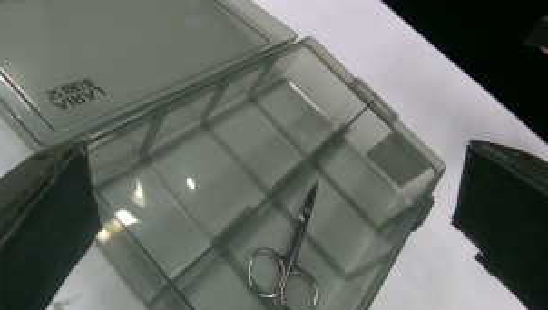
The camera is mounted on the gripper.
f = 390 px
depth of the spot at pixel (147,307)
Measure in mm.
approximately 169 millimetres
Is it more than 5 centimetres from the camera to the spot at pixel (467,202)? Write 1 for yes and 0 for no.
1
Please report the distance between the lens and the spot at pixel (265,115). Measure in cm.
approximately 27.3 centimetres
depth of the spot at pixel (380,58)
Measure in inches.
approximately 16.0 inches
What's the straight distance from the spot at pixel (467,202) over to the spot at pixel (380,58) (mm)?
approximately 340 millimetres
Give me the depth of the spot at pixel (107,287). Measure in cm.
approximately 16.5 centimetres
